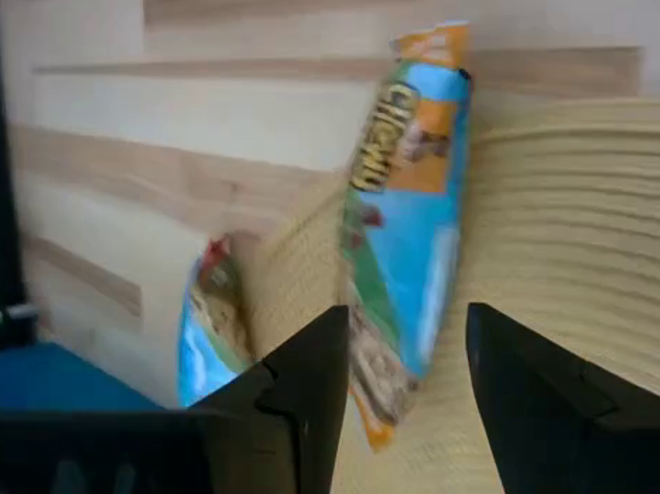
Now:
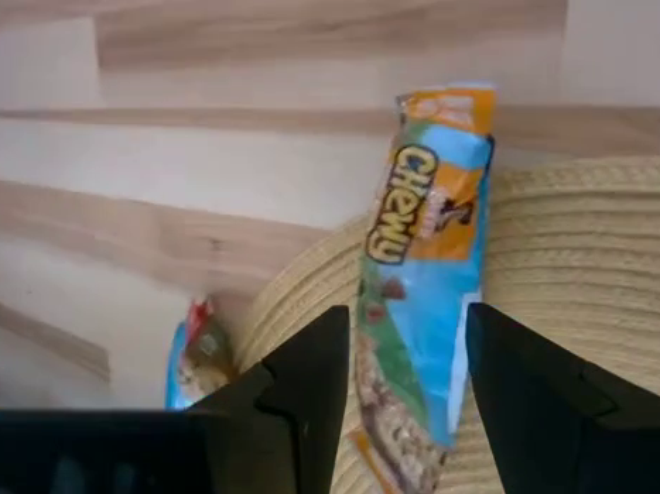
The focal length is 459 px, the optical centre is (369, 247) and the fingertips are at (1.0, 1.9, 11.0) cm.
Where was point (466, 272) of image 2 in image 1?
[441, 204]
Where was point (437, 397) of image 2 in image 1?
[409, 322]
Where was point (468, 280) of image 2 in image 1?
[443, 211]
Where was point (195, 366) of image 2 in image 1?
[206, 293]
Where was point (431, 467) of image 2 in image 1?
[401, 390]
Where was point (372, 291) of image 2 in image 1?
[354, 218]
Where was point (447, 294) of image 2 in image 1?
[422, 223]
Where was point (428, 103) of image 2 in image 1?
[419, 46]
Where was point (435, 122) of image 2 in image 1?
[420, 60]
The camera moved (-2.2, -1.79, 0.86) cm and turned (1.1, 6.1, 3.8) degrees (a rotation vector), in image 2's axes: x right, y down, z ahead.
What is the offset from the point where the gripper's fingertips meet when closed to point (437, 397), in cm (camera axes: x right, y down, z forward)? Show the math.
Match in image 1: (409, 322)
Lens distortion: small
With the camera's turn undone = (409, 322) rotated by (-1.1, -6.1, -3.8) degrees = (365, 330)
Shift in x = 365 - 437 = -72 px
Pixels from centre = 365 - 369 = -4 px
Depth = (focal length * move right - pixels from centre * move ahead) / shift = (459 * (-2.2) - (-4) * 0.86) / (-72) = (-1009.8 - (-3.44)) / (-72) = -1006.36 / (-72) = 14.0 cm
Right of the camera = (x - centre x) * depth / focal length = (437 - 369) * 14.0 / 459 = 2.1 cm
Down from the camera = (y - centre y) * depth / focal length = (397 - 247) * 14.0 / 459 = 4.6 cm
From the fingertips = (right, down, depth) - fingertips = (2.1, 4.6, 14.0) - (1.0, 1.9, 11.0) = (1.1, 2.7, 3.0) cm
Between the fingers? no
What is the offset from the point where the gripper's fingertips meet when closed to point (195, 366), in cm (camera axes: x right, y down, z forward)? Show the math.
Match in image 1: (206, 293)
Lens distortion: small
With the camera's turn undone = (206, 293) rotated by (-1.1, -6.1, -3.8) degrees = (152, 317)
Shift in y = 317 - 366 = -49 px
Pixels from centre = 317 - 247 = 70 px
Depth = (focal length * move down - pixels from centre * move ahead) / shift = (459 * (-1.79) - 70 * 0.86) / (-49) = (-821.61 - 60.2) / (-49) = -881.81 / (-49) = 18.0 cm
Right of the camera = (x - centre x) * depth / focal length = (195 - 369) * 18.0 / 459 = -6.8 cm
Down from the camera = (y - centre y) * depth / focal length = (366 - 247) * 18.0 / 459 = 4.7 cm
From the fingertips = (right, down, depth) - fingertips = (-6.8, 4.7, 18.0) - (1.0, 1.9, 11.0) = (-7.8, 2.8, 7.0) cm
Between the fingers? no
